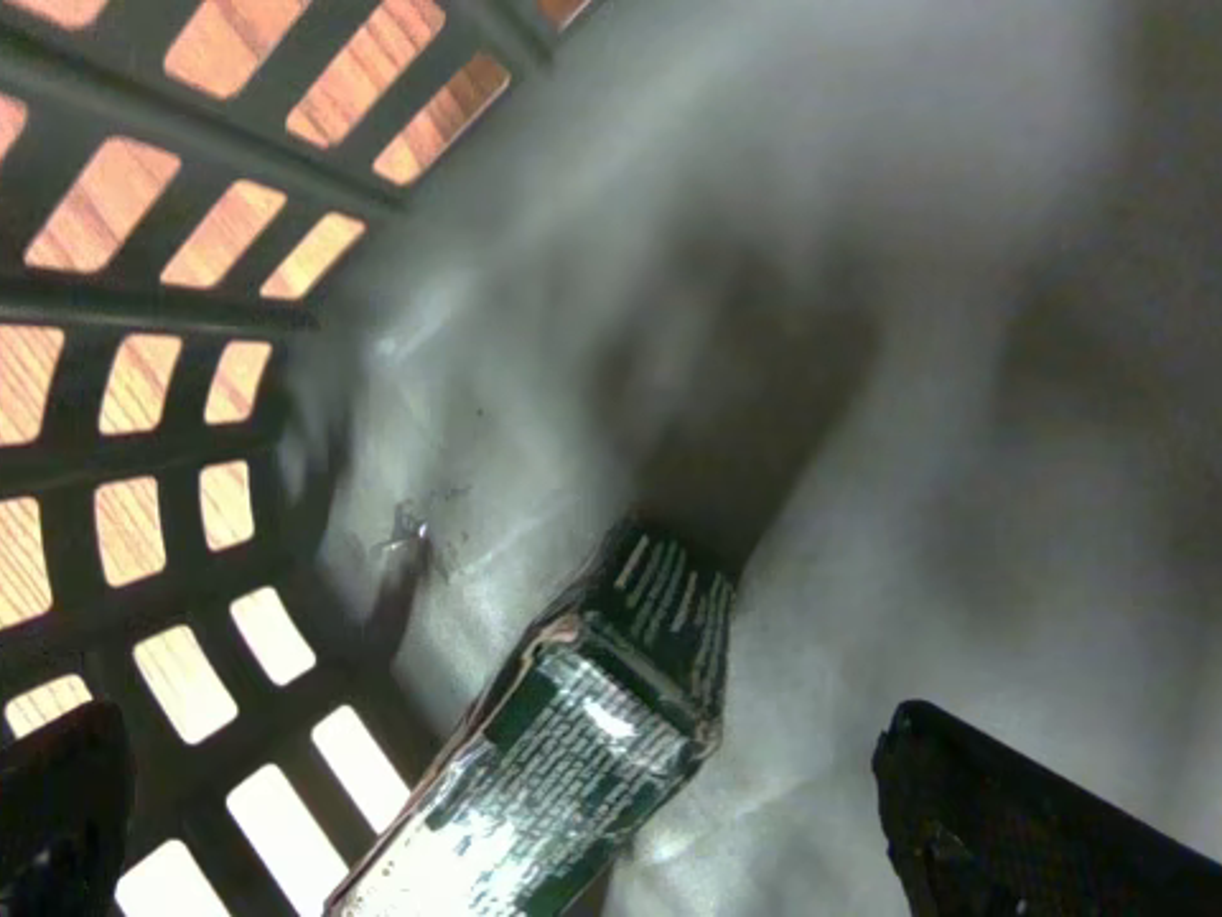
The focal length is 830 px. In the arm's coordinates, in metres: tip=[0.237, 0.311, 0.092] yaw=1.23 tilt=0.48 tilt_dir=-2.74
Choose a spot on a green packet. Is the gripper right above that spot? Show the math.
Green packet: at (589, 729)
Going straight down, the gripper lands at: (515, 718)
Gap right in the picture ≈ 0.009 m
Gap up in the picture ≈ 0.000 m
Picture right, in the arm's axes = (cos(yaw), sin(yaw)) = (cos(1.23), sin(1.23)) = (0.334, 0.942)
Picture up, in the arm's axes = (-sin(yaw), cos(yaw)) = (-0.942, 0.334)
Move = gap right × picture right + gap up × picture up = 0.009 × (0.334, 0.942) + 0.000 × (-0.942, 0.334) = (0.003, 0.008) m
New position = tip + move = (0.237, 0.311) + (0.003, 0.008) = (0.240, 0.319) m
Distance to move = √(0.003² + 0.008²) = 0.009 m
Lined up (within 0.02 m)? 0.009 < 0.02, so yes
